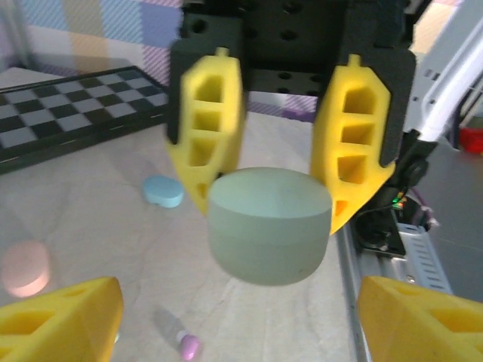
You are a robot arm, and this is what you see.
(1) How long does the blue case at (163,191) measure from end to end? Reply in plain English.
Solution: Measured along its longest side, the blue case at (163,191) is about 61 mm.
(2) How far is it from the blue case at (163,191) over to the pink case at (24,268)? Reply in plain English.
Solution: A straight line from the blue case at (163,191) to the pink case at (24,268) would be 175 mm long.
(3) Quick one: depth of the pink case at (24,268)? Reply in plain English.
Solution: The estimated depth of the pink case at (24,268) from the camera is 299 mm.
